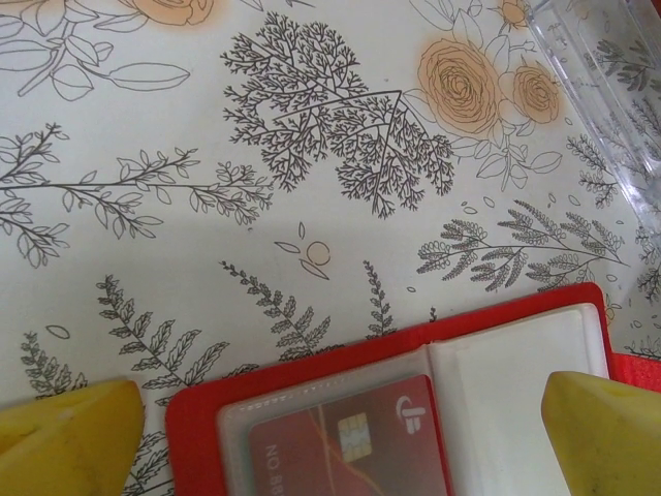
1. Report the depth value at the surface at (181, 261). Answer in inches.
4.2
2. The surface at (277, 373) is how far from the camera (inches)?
4.3
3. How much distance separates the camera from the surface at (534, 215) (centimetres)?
15.9
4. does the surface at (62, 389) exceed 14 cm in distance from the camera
no
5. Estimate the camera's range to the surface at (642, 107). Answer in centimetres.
20.2
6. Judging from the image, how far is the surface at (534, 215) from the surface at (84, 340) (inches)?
6.2
